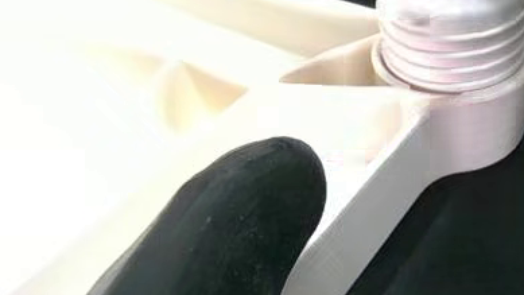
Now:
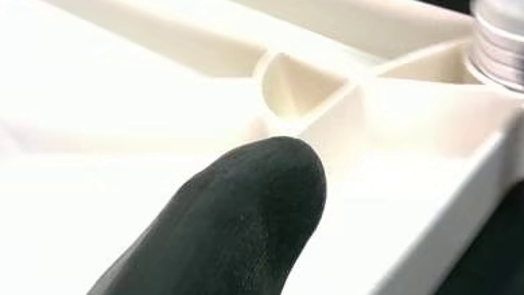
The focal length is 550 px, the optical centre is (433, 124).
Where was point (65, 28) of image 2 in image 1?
out of view
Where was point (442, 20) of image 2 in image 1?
[349, 17]
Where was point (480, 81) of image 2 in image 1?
[386, 82]
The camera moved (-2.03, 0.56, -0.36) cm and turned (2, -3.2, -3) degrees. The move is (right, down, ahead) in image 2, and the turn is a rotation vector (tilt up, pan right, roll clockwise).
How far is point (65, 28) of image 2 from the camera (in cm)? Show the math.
Same point in image 1: out of view, so can't triangulate
Estimated depth ~ 23.5 cm
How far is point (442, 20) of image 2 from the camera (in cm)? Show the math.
Same point in image 1: (349, 17)
Lens distortion: small
Without the rotation = (349, 17) rotated by (-2, 3.2, 3) degrees = (386, 34)
Parallax in x = 386 - 442 = -56 px
Pixels from centre = 386 - 433 = -47 px
Depth = (focal length * move right - pixels from centre * move ahead) / parallax = (550 * (-2.03) - (-47) * (-0.36)) / (-56) = (-1116.5 - 16.92) / (-56) = -1133.42 / (-56) = 20.2 cm
